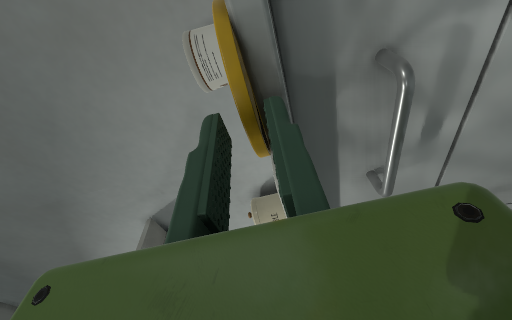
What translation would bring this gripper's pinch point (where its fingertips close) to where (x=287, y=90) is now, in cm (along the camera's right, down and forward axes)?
(3.2, -2.4, 3.4)

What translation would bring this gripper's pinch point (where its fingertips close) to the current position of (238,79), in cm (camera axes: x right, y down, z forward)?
(-0.3, -1.0, -2.6)

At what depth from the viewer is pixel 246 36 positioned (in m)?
0.123

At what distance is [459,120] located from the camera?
8.10 inches

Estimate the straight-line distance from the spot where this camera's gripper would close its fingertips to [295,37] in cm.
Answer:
6.3

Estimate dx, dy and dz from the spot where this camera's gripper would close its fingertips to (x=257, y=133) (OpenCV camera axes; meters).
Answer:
(0.008, 0.016, -0.009)

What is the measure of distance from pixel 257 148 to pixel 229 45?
0.206ft

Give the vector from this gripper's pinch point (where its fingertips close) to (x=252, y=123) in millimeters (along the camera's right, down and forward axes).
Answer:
(5, 11, -15)

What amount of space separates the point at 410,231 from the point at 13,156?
93.5 centimetres

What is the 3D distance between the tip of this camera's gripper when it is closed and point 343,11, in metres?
0.091

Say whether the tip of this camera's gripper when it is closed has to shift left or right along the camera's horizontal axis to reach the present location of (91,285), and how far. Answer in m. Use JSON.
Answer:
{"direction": "left", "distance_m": 0.032}

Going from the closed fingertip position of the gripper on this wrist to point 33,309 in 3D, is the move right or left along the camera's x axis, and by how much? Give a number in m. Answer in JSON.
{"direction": "left", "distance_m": 0.045}

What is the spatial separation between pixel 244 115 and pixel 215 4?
6.6 cm

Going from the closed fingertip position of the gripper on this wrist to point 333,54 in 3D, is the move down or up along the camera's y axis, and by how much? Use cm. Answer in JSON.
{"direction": "up", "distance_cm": 4.5}

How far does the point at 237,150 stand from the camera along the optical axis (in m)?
0.666

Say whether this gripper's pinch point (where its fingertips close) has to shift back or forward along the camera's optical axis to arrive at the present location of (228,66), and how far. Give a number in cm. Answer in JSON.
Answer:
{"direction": "back", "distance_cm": 2.7}

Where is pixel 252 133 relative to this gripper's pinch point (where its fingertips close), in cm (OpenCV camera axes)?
(0.4, 1.6, -1.0)

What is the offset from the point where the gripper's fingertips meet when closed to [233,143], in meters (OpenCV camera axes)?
(-0.060, -0.016, 0.505)

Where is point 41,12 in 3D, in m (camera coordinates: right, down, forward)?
(-0.409, -0.281, 0.416)

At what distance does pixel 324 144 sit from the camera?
8.45 inches
